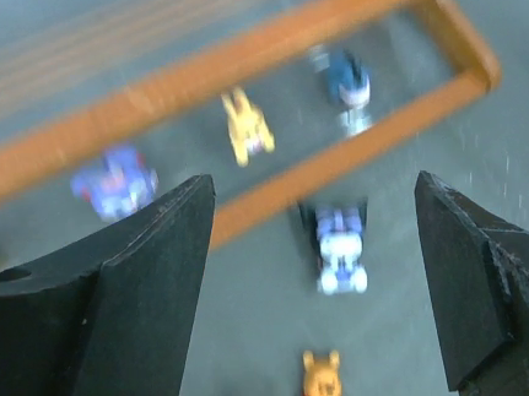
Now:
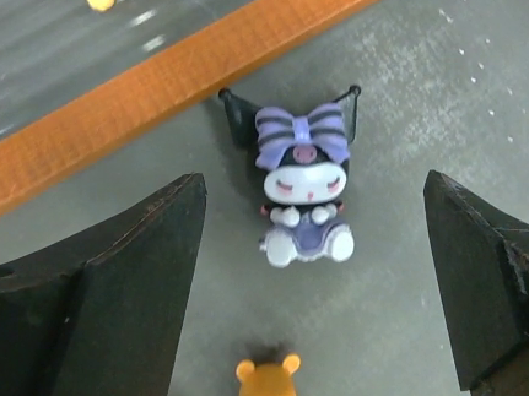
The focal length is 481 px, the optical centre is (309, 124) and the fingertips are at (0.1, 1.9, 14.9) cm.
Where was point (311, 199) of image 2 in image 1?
[344, 253]
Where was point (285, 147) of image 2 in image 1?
[329, 223]
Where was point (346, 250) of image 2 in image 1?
[364, 284]
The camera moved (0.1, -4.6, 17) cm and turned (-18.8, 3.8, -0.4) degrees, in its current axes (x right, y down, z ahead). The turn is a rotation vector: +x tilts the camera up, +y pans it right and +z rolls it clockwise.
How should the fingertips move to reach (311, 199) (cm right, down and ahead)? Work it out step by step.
Match in image 1: (344, 253)
Lens distortion: small
Corrected for the turn = (344, 253) rotated by (18.8, -3.8, 0.4) degrees = (311, 92)
Shift in y = 92 - 199 = -107 px
Pixels from centre = 92 - 124 = -32 px
Depth = (focal length * move down - pixels from centre * move ahead) / shift = (481 * (-4.6) - (-32) * 17) / (-107) = (-2212.6 - (-544)) / (-107) = -1668.6 / (-107) = 15.6 cm
Right of the camera = (x - centre x) * depth / focal length = (311 - 309) * 15.6 / 481 = 0.1 cm
Down from the camera = (y - centre y) * depth / focal length = (199 - 124) * 15.6 / 481 = 2.4 cm
Offset = (right, down, depth) - fingertips = (0.1, 2.4, 15.6) - (0.1, 1.9, 14.9) = (0.0, 0.5, 0.7) cm
Between the fingers? yes
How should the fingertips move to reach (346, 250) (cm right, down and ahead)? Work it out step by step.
Match in image 1: (364, 284)
Lens distortion: small
Corrected for the turn = (364, 284) rotated by (18.8, -3.8, 0.4) degrees = (329, 120)
Shift in y = 120 - 250 = -130 px
Pixels from centre = 120 - 124 = -4 px
Depth = (focal length * move down - pixels from centre * move ahead) / shift = (481 * (-4.6) - (-4) * 17) / (-130) = (-2212.6 - (-68)) / (-130) = -2144.6 / (-130) = 16.5 cm
Right of the camera = (x - centre x) * depth / focal length = (346 - 309) * 16.5 / 481 = 1.3 cm
Down from the camera = (y - centre y) * depth / focal length = (250 - 124) * 16.5 / 481 = 4.3 cm
Offset = (right, down, depth) - fingertips = (1.3, 4.3, 16.5) - (0.1, 1.9, 14.9) = (1.2, 2.4, 1.6) cm
Between the fingers? no
